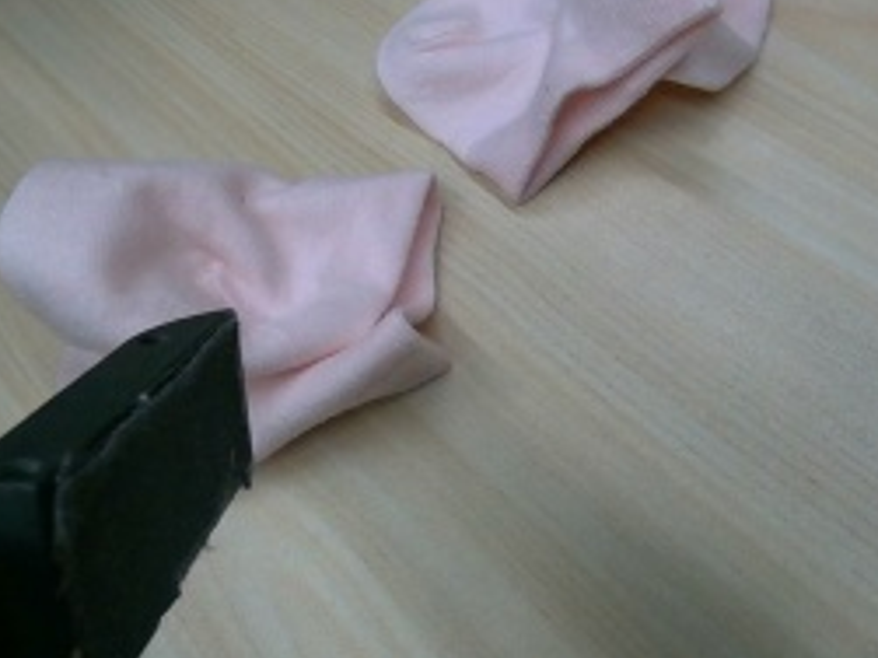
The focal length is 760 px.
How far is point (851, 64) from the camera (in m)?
0.183
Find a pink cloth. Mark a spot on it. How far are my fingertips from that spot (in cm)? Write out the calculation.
Where the fingertips would meet: at (576, 341), depth ~ 11.2 cm
Pink cloth: at (138, 243), depth ~ 15.0 cm
Ahead = object depth - fingertip depth = 15.0 - 11.2 = 3.8 cm
Right of the fingertips ~ -8.3 cm
Down from the fingertips ~ -1.7 cm
Distance = sqrt(ahead**2 + right**2 + down**2) = sqrt(3.8**2 + (-8.3)**2 + (-1.7)**2) = 9.3 cm
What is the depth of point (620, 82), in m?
0.170
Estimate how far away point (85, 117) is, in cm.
22.7
